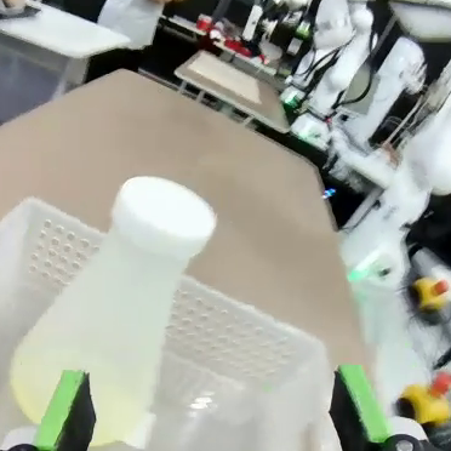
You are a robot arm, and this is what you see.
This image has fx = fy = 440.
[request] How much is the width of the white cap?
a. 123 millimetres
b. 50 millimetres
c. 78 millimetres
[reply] b
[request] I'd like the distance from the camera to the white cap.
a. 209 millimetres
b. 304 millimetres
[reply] a
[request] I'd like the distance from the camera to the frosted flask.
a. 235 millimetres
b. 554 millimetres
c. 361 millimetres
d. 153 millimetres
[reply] a
